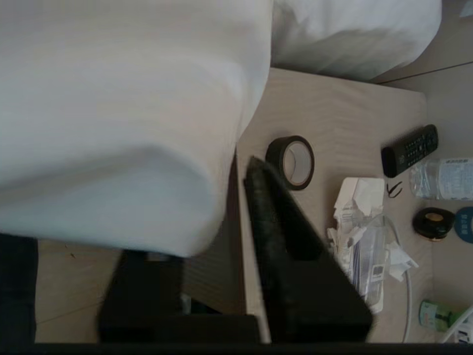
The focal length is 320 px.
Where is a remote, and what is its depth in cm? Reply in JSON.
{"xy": [418, 144], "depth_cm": 50.1}
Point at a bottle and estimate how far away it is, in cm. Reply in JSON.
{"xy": [465, 179], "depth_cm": 46.0}
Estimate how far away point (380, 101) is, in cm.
46.2
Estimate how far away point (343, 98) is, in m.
0.398
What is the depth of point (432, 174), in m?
0.500
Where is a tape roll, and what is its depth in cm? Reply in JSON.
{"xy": [288, 153], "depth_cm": 31.1}
